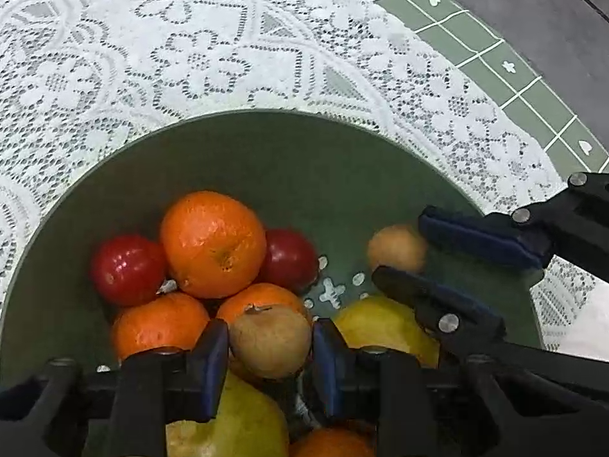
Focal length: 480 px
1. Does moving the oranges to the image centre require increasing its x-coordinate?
yes
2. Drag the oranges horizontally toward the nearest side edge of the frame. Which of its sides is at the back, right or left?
right
